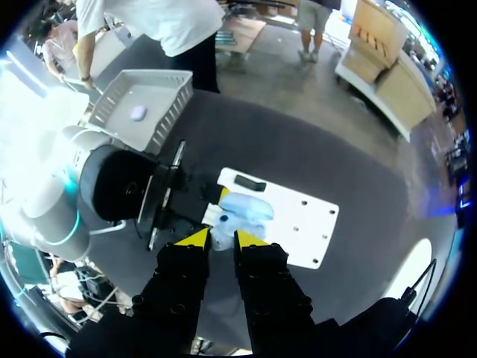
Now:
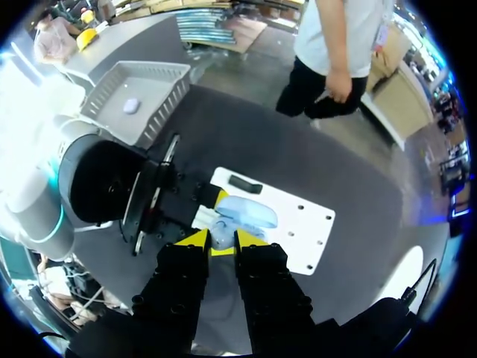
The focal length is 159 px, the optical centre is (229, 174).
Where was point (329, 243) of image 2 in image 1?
[333, 237]
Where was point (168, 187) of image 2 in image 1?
[177, 188]
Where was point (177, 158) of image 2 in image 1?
[185, 161]
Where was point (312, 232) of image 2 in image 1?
[317, 226]
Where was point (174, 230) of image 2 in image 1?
[185, 225]
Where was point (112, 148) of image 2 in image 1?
[127, 156]
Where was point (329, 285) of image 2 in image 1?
[335, 279]
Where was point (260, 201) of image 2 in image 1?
[263, 198]
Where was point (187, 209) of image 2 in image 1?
[196, 206]
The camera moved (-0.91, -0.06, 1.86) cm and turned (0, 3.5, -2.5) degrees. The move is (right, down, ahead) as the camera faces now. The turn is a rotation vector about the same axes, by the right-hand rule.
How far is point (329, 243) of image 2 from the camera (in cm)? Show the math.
In image 1: (333, 237)
Lens distortion: too large to triangulate
Depth ~ 28.8 cm
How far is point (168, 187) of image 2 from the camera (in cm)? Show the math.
In image 1: (177, 188)
Lens distortion: small
Without the rotation = (177, 188) rotated by (0, -3.5, 2.5) degrees = (165, 186)
Parallax in x = 165 - 168 = -3 px, too small to triangulate
Depth ~ 13.8 cm
